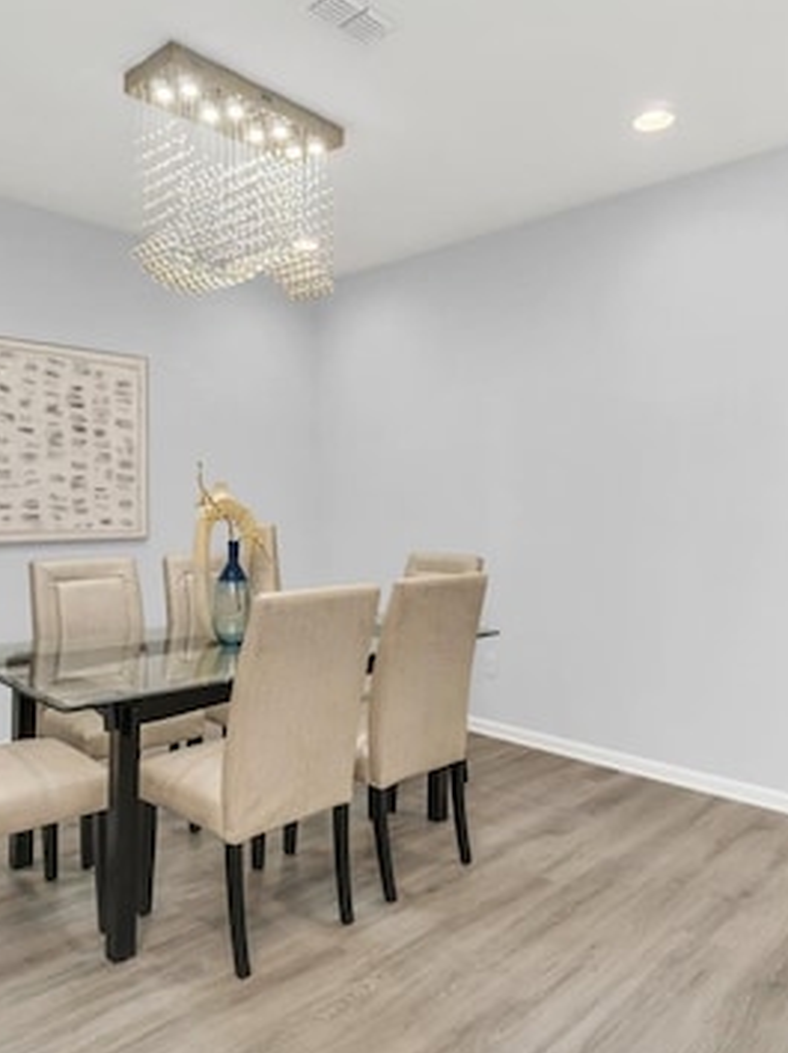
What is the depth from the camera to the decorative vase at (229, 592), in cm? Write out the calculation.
Edge pixels: (232, 537), (232, 647)
Actual size across the view ≈ 38.1 cm
Size in pixels = 647 - 537 = 110 px
Focal length ≈ 830 px
Depth = focal length × actual size / size in pixels = 830 × 38.1 / 110 = 287.5 cm
